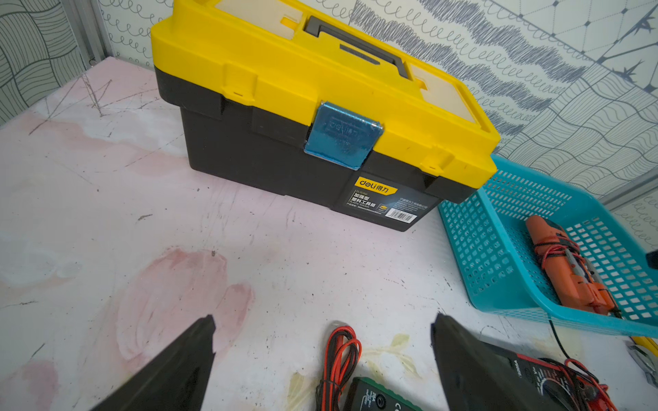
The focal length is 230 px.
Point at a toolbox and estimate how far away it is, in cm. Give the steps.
Location: (318, 117)
Endpoints: (153, 57), (490, 158)
Apparent span = sqrt((490 - 153)**2 + (158 - 57)**2) = 352 px
Physical span ~ 33.6 cm
Depth = focal length * physical span / apparent span = 230 * 33.6 / 352 = 22.0 cm
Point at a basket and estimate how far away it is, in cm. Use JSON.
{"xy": [508, 286], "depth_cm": 27.4}
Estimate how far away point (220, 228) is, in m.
0.28
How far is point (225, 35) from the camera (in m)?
0.18
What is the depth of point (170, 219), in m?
0.26
